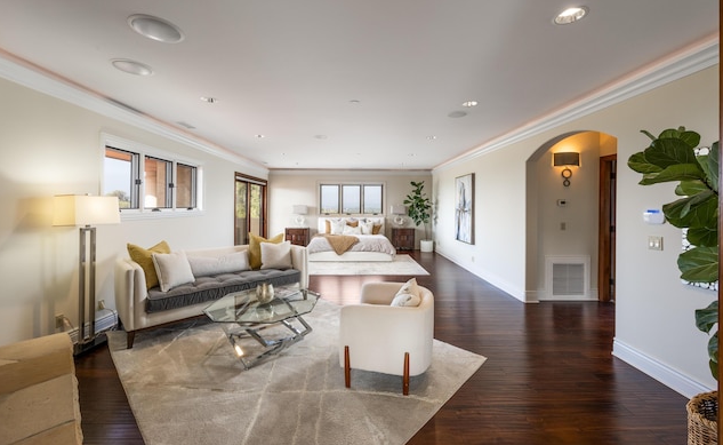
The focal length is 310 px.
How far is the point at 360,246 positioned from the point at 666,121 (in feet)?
20.3

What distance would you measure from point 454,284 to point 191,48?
16.6ft

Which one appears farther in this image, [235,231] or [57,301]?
[235,231]

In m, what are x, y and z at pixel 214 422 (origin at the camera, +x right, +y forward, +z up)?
(-0.93, 1.99, -1.27)

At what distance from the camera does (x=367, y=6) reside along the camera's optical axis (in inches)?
72.2

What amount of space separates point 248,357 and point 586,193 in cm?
495

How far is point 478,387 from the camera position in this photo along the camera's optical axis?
2.44m

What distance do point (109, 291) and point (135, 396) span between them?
1.94 m

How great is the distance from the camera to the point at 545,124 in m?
4.00

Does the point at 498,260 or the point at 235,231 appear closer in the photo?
the point at 498,260

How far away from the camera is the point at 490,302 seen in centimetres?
458

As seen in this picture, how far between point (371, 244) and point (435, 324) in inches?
173

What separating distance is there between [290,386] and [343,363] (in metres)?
0.44

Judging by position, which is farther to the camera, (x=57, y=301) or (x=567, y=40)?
(x=57, y=301)

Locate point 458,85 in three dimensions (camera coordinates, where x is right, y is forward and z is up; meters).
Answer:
(0.94, 3.02, 1.32)

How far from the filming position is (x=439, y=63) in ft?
8.42

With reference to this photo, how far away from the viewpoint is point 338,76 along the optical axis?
2808mm

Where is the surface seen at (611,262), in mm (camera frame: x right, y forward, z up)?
(3620, 4526, -579)

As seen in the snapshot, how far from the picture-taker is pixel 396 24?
202cm

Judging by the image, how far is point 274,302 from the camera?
321 centimetres

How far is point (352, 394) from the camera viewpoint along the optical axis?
2297 mm

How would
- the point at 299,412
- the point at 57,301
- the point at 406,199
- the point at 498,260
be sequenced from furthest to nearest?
1. the point at 406,199
2. the point at 498,260
3. the point at 57,301
4. the point at 299,412

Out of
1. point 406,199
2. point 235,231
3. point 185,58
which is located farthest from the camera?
point 406,199
